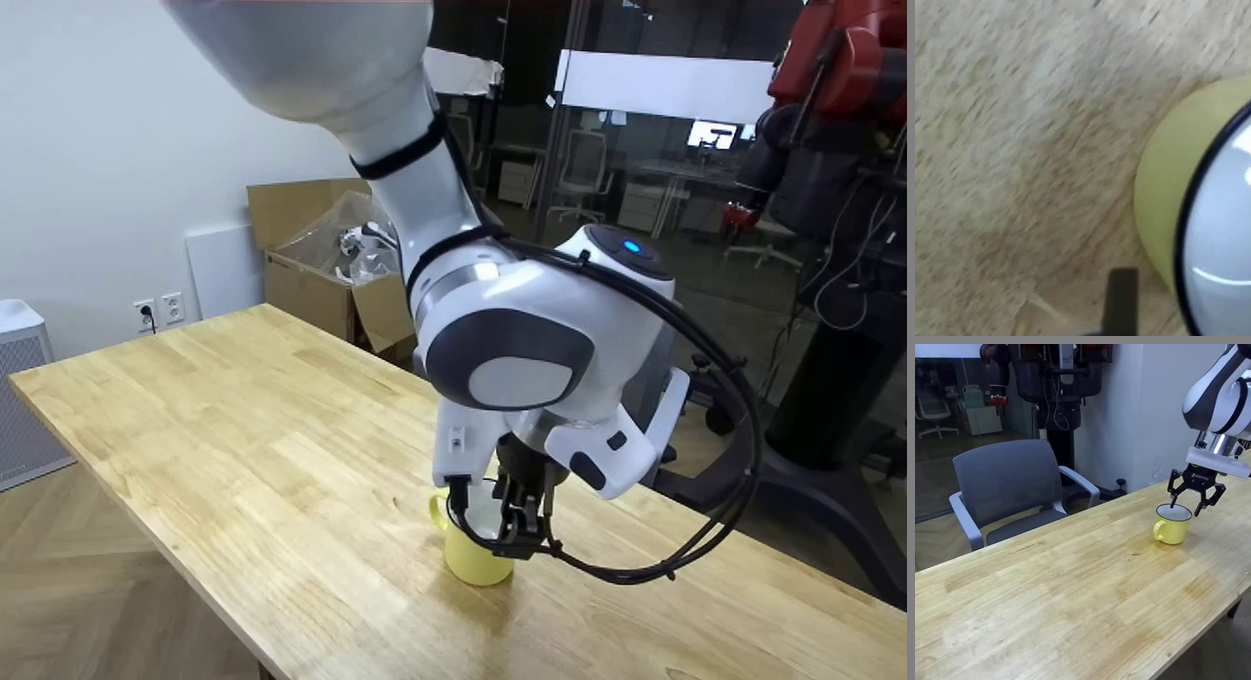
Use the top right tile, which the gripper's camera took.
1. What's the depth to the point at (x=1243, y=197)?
23.9cm
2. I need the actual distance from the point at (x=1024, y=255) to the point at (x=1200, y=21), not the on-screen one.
10.5cm
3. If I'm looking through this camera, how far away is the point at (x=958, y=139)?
23.1cm
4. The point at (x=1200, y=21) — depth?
23.6cm
